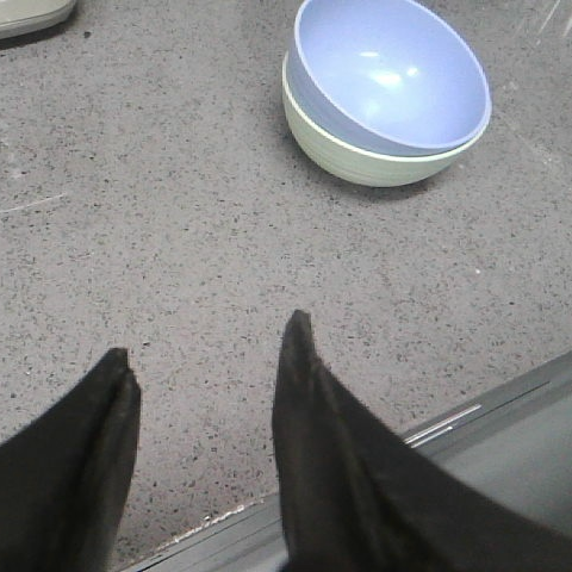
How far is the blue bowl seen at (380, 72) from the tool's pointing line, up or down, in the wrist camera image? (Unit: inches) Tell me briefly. About 2 inches up.
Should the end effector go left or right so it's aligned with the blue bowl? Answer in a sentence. It's right for the blue bowl.
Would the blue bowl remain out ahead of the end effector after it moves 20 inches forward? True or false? false
